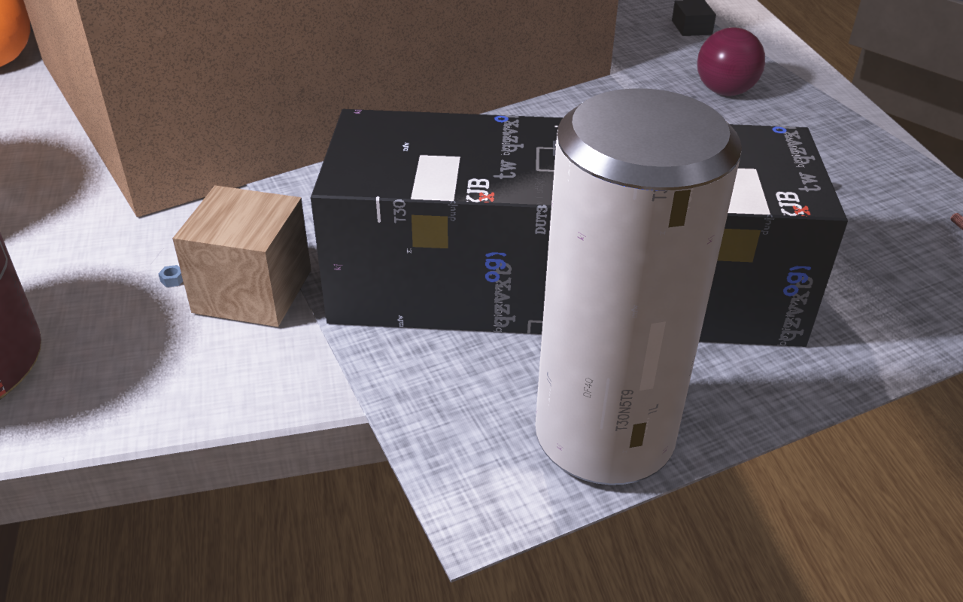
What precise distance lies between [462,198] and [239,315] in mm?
116

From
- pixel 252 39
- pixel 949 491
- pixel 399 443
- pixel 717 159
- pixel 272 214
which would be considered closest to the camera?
pixel 717 159

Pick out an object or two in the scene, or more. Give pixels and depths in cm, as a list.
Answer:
- ball (730, 61): 53.4 cm
- nut (171, 276): 41.5 cm

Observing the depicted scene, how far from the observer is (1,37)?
0.552 meters

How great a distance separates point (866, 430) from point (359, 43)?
3.852 ft

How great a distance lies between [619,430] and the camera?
0.309 m

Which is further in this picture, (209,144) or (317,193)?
(209,144)

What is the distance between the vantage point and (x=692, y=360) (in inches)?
12.00

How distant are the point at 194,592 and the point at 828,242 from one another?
1.034 m

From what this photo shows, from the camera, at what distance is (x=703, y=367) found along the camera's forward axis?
38.0 centimetres

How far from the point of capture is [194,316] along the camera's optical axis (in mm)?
402

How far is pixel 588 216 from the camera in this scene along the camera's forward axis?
261mm

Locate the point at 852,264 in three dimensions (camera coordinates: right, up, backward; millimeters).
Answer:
(176, 17, -434)

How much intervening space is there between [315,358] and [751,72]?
31.7 cm

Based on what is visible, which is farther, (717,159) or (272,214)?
(272,214)

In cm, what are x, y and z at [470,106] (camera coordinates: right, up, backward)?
(-0.6, 11.3, -53.4)

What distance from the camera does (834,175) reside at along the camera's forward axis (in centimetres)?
49.4

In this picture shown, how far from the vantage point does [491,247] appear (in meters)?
0.365
